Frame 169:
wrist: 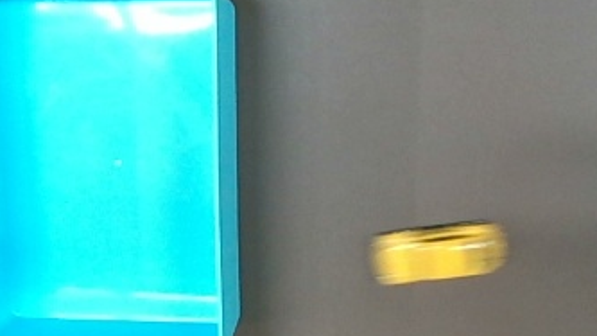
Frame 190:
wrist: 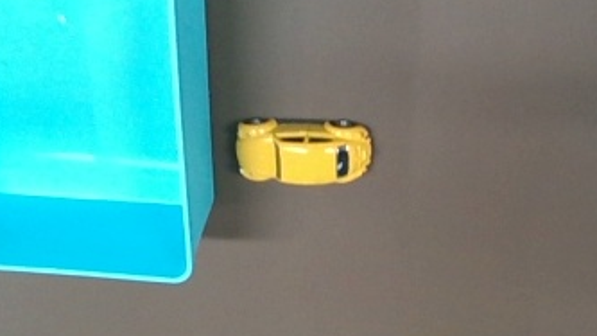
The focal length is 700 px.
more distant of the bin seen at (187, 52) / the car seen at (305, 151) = The car
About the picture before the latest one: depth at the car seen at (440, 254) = 63 centimetres
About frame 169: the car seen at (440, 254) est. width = 5 centimetres
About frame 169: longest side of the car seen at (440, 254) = 12 centimetres
